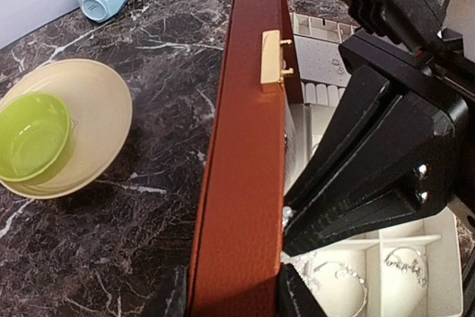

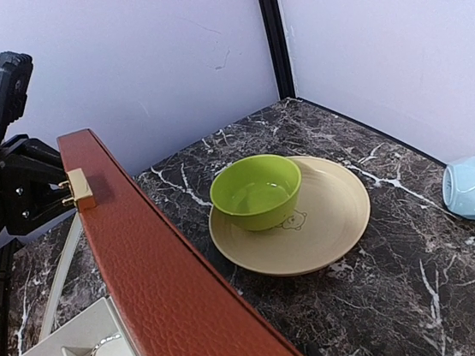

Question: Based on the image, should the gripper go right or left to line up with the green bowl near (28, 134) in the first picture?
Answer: left

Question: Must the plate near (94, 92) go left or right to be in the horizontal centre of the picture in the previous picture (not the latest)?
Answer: right

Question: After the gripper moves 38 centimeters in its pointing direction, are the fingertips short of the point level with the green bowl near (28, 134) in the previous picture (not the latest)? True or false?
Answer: false

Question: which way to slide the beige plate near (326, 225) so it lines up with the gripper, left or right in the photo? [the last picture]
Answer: left

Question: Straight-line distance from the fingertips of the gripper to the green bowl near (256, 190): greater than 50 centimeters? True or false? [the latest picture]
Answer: false

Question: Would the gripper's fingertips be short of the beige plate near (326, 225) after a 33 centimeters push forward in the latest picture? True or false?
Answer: false

